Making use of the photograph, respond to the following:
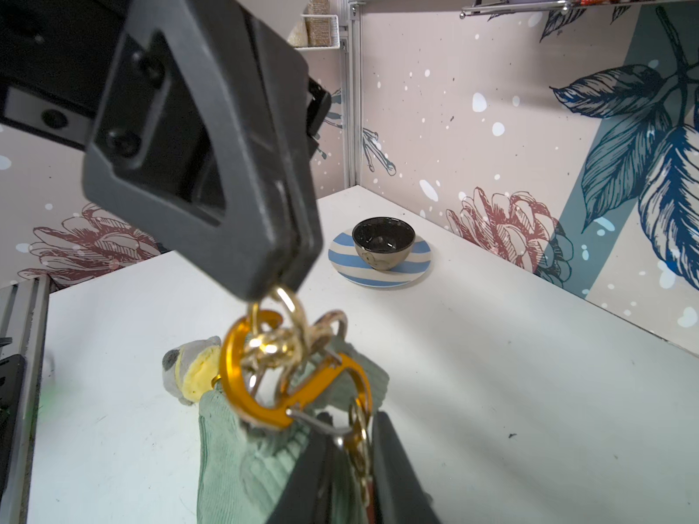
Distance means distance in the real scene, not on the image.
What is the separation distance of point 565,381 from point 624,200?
28.0 centimetres

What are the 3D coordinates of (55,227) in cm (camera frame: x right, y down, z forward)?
(-55.2, -6.0, 55.2)

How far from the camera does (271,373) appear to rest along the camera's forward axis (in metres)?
0.099

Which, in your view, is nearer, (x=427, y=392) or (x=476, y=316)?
(x=427, y=392)

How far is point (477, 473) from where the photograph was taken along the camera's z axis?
0.982 ft

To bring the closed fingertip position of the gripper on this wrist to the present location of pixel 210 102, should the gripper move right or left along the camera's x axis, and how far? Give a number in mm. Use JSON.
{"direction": "left", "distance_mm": 31}

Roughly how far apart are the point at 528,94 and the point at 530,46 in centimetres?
6.6

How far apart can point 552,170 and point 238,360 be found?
59.3cm

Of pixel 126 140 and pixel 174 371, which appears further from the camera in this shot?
pixel 174 371

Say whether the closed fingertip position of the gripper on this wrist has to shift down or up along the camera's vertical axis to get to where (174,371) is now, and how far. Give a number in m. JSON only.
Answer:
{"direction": "down", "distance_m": 0.068}

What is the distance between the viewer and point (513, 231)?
1.917 ft

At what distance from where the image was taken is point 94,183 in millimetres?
85

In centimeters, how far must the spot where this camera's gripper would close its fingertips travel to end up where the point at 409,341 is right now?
34.7

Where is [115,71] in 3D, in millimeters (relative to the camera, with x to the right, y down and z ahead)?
(-63, -48, 79)

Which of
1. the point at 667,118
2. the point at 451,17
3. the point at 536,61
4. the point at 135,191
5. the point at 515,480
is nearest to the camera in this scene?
the point at 135,191

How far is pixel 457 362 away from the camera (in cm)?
39.9

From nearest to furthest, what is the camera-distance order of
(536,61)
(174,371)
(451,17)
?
(174,371) → (536,61) → (451,17)

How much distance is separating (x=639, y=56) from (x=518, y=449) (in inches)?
19.18

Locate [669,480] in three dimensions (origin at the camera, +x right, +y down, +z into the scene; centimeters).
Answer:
(31.5, 20.1, 29.0)

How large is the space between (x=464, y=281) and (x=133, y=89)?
520 mm

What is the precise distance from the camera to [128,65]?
0.259 ft

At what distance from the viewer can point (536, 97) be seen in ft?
1.596

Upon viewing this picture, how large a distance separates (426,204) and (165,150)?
0.697 metres

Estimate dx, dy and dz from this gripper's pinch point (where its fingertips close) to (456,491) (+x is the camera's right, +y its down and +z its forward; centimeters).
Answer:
(10.3, 15.8, 19.2)

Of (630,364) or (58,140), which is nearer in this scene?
(58,140)

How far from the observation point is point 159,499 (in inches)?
11.46

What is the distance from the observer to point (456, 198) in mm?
661
